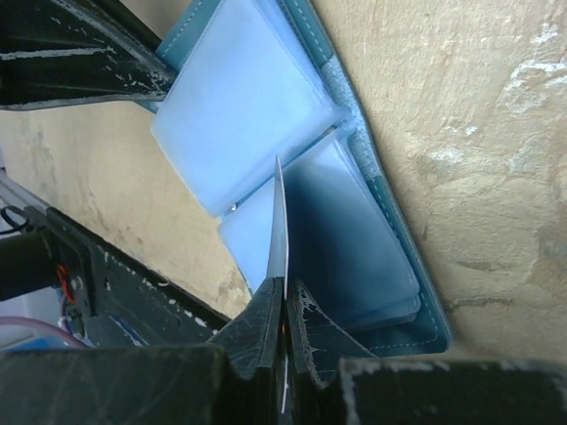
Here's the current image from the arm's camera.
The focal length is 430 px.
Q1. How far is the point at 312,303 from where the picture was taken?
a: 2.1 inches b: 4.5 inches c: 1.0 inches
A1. b: 4.5 inches

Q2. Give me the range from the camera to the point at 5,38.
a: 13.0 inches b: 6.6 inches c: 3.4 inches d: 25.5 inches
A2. b: 6.6 inches

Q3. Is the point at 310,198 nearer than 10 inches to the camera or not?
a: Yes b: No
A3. a: Yes

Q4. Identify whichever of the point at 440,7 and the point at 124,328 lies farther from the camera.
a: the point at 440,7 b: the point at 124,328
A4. b: the point at 124,328

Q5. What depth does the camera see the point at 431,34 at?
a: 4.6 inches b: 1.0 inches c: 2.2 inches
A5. a: 4.6 inches

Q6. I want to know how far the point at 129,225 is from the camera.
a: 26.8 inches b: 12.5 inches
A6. b: 12.5 inches

